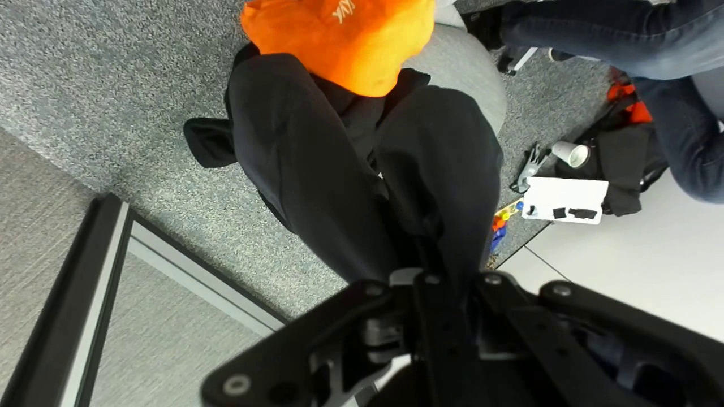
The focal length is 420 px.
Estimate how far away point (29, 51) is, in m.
0.976
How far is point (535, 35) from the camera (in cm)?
98.0
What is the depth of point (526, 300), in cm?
11.8
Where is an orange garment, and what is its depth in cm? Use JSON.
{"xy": [353, 38], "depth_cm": 43.4}
